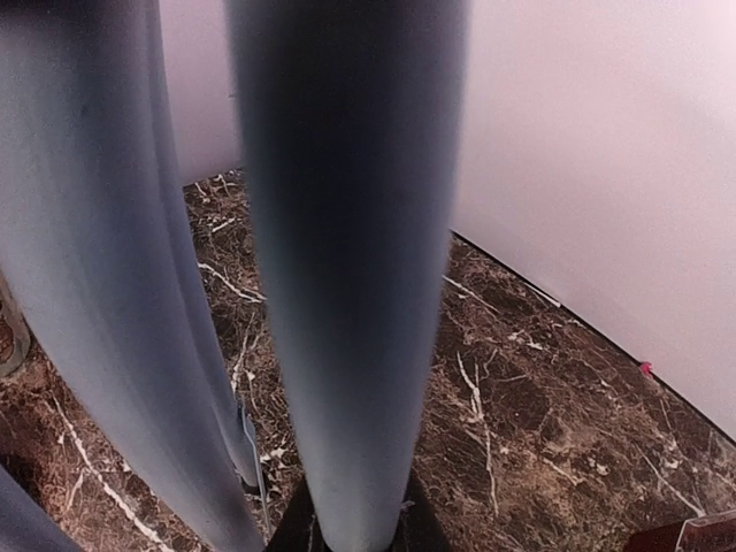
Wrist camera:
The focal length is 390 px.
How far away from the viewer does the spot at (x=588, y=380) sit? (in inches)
14.9
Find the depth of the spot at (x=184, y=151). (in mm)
571
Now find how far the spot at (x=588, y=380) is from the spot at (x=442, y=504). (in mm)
227
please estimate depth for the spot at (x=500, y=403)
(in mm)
349
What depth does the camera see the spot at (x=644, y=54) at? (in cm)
29.5
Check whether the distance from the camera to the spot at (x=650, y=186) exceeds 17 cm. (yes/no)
yes
